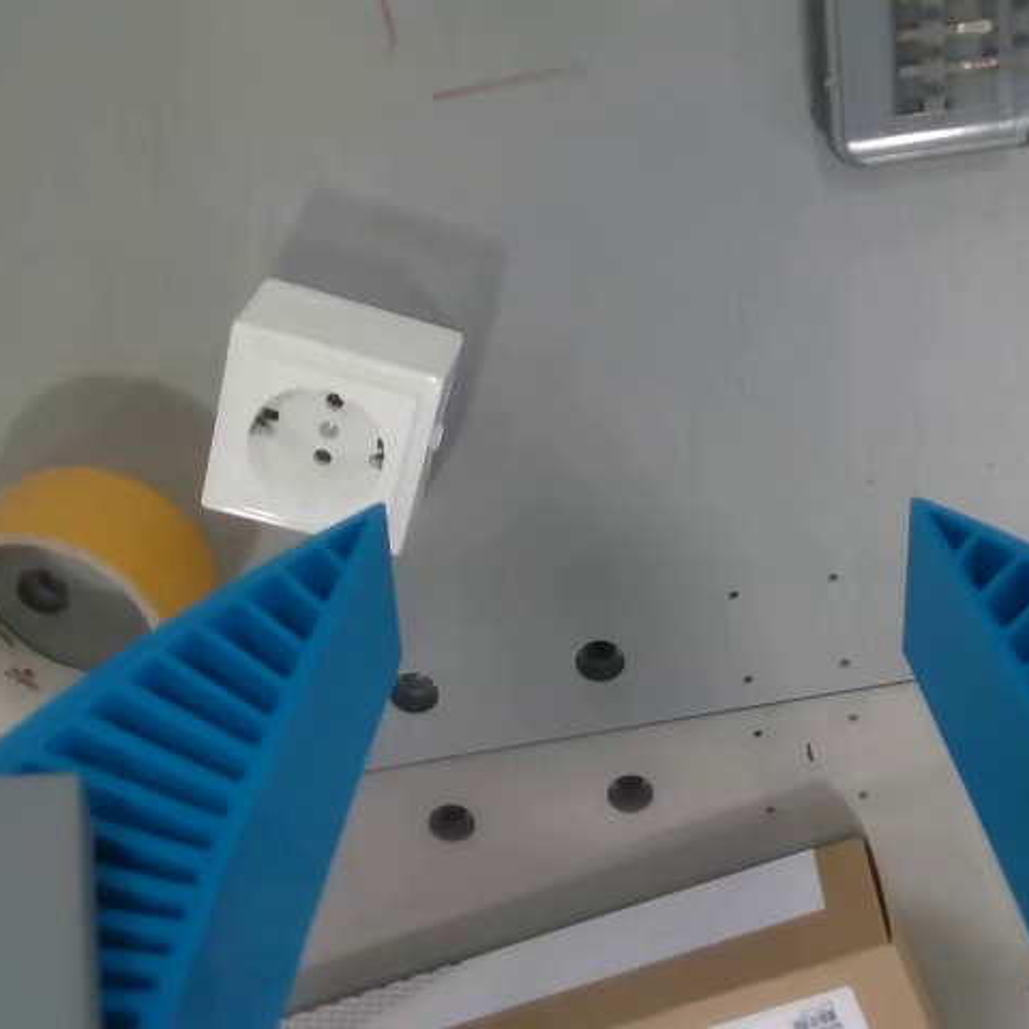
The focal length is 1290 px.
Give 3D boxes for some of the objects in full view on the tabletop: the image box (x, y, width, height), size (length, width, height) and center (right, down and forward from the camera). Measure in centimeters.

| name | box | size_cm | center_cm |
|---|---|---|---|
| white power socket | [202, 281, 261, 272] | [6.3, 6.3, 5.0] | [-5.4, -3.2, 41.2] |

